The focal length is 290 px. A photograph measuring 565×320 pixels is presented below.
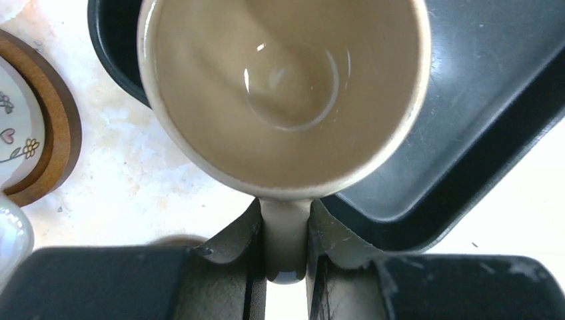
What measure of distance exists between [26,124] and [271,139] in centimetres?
12.7

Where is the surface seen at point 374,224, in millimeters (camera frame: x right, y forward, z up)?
(61, 203, -45)

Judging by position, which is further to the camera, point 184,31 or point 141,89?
point 141,89

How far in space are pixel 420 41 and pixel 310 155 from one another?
0.05 meters

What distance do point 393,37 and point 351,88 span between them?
0.03m

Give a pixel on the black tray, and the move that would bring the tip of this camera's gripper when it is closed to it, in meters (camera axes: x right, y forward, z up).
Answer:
(480, 100), offset (0.126, 0.037, 0.058)

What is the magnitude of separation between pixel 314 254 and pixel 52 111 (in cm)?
16.7

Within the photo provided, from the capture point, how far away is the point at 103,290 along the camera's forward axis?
0.03 meters

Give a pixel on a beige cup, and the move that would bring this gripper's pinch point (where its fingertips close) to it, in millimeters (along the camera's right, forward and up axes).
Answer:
(283, 87), offset (-2, -5, 56)

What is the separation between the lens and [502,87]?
7.27 inches

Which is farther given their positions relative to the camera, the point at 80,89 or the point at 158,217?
the point at 158,217

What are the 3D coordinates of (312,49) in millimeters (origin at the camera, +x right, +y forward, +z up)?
(12, 135, 52)

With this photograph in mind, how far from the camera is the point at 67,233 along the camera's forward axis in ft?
0.64

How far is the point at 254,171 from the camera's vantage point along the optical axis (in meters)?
0.10

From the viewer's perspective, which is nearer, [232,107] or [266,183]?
[266,183]

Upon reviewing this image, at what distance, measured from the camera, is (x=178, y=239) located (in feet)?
0.66

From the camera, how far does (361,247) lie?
77mm

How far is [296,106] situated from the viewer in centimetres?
14.4

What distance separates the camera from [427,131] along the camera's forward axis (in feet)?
0.62
